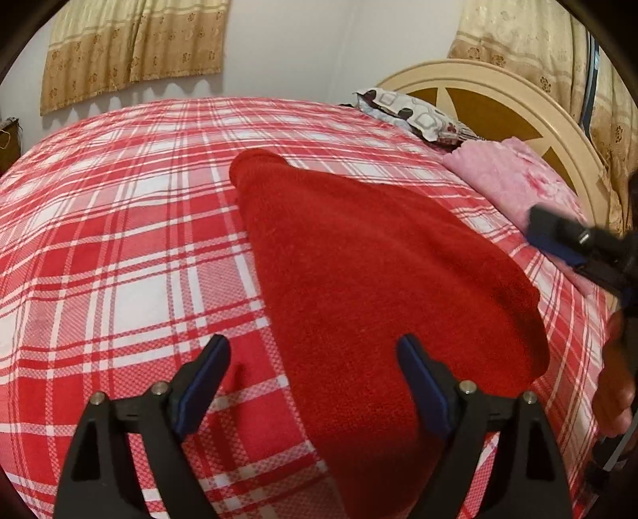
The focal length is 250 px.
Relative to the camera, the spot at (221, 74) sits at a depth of 121.7 cm.
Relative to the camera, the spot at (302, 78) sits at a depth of 146.3 cm.
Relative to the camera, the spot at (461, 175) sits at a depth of 52.6 cm.
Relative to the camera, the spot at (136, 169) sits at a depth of 24.5 cm.
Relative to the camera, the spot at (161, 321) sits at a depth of 13.1 cm.
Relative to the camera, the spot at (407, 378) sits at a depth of 9.4 cm.
